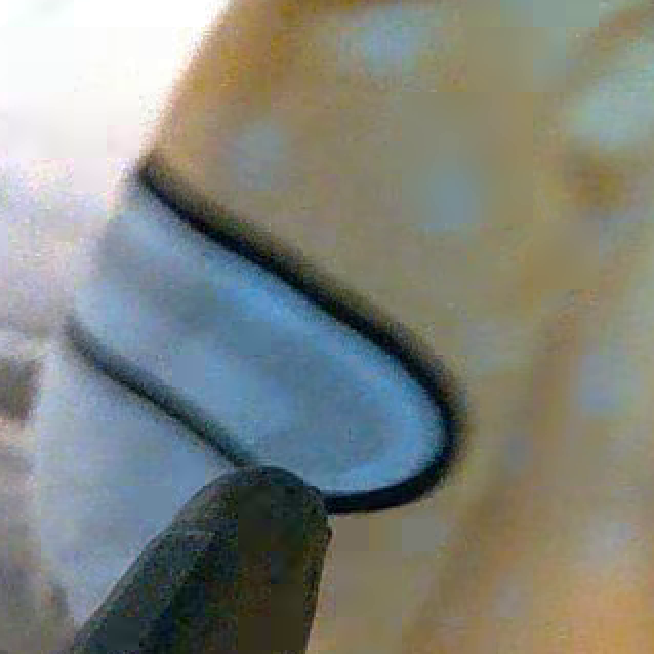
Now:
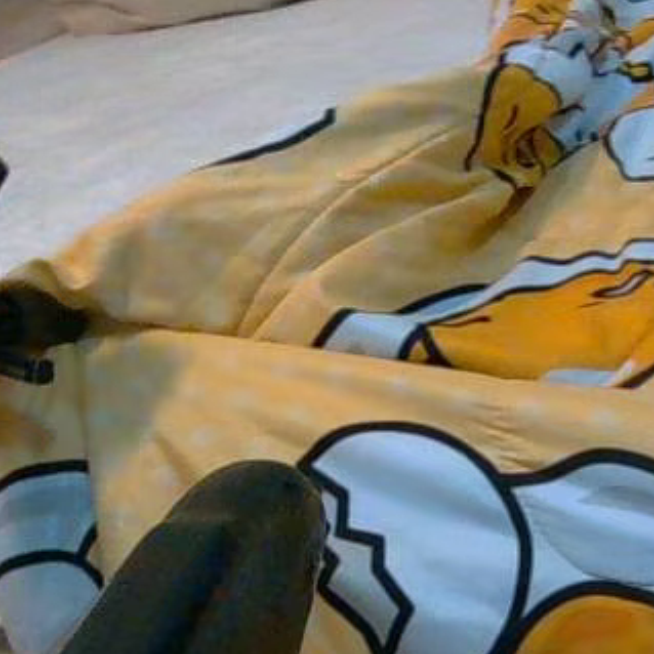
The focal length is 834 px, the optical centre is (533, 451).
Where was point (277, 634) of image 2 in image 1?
on the gripper
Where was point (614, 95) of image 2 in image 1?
out of view
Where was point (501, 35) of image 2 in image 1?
out of view
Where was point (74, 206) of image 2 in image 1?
out of view
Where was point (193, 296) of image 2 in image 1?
out of view
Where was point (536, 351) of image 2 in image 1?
out of view
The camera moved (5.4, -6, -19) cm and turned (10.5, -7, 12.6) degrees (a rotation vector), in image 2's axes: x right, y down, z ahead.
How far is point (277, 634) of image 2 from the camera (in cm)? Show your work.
Match in image 1: it moves with the camera, so can't triangulate
Depth by eye ≈ 8.6 cm
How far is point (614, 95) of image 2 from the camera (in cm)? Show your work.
Match in image 1: out of view, so can't triangulate
Depth by eye ≈ 65.4 cm
